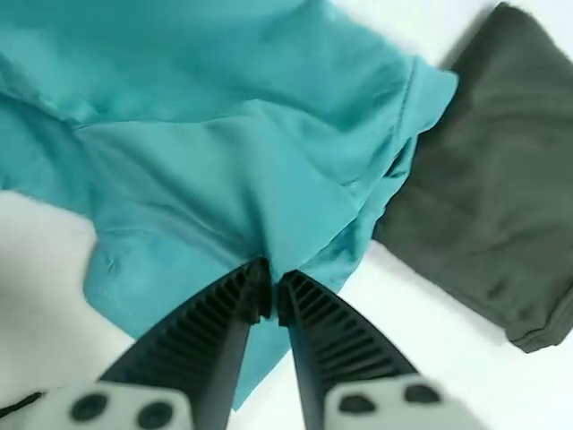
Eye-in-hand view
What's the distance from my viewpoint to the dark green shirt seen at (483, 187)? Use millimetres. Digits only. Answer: 226
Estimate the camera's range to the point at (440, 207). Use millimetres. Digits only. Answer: 222
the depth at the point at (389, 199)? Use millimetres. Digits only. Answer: 218
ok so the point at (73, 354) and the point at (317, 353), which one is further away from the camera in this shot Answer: point at (73, 354)
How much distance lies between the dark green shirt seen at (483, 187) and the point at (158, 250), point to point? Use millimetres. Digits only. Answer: 180
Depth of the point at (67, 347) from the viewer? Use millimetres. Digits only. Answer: 226
